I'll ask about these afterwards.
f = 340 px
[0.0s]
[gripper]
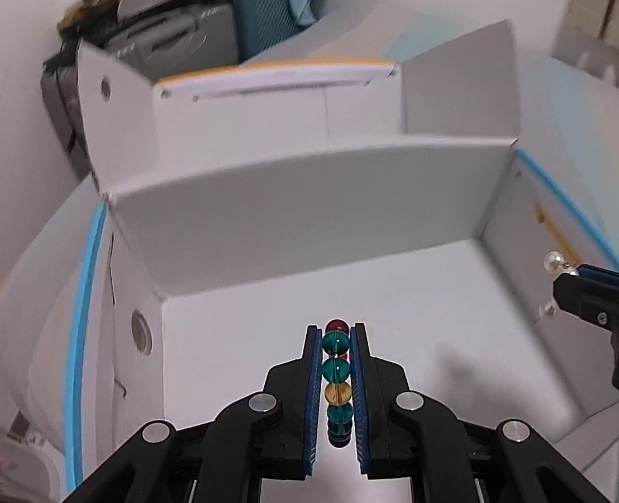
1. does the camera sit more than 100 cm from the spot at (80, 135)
No
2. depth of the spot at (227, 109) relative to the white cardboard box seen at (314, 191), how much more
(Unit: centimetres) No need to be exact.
16
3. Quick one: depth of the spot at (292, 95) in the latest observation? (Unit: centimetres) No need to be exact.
42
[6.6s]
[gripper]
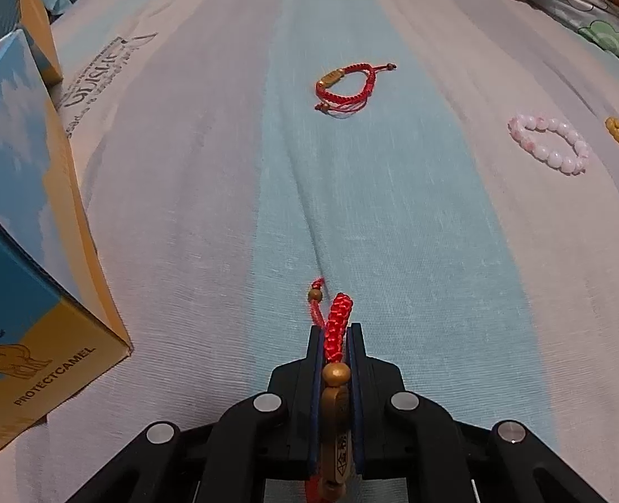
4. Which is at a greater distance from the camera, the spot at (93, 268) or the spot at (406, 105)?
spot at (406, 105)
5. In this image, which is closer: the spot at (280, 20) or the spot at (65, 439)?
spot at (65, 439)
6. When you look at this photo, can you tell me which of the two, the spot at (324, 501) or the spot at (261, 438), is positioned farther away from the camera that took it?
spot at (324, 501)
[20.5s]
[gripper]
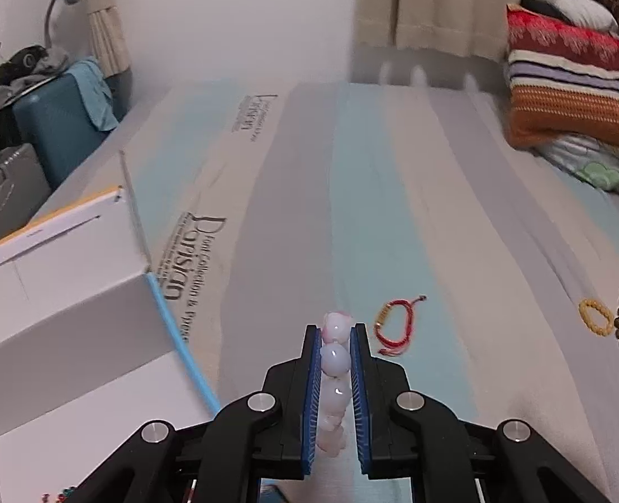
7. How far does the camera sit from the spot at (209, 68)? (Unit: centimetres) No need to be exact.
105
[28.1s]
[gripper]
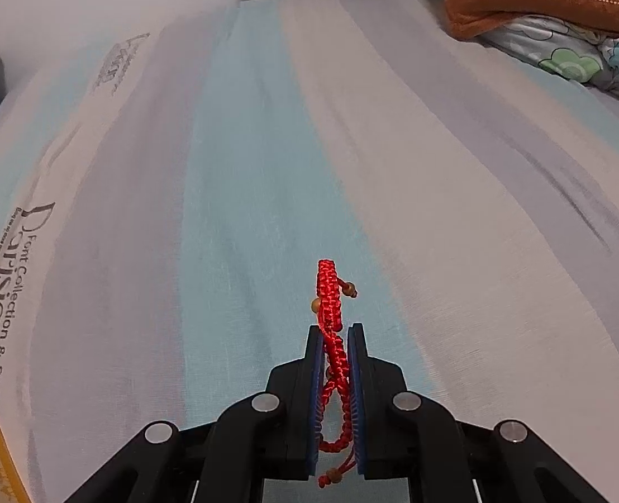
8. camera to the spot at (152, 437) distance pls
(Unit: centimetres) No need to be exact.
6
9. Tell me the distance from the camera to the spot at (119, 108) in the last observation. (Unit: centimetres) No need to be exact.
46
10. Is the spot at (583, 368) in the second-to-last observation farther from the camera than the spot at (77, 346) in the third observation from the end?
Yes
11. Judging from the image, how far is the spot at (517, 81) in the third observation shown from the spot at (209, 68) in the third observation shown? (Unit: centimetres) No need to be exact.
98
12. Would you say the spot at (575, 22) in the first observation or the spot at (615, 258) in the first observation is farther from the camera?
spot at (575, 22) in the first observation
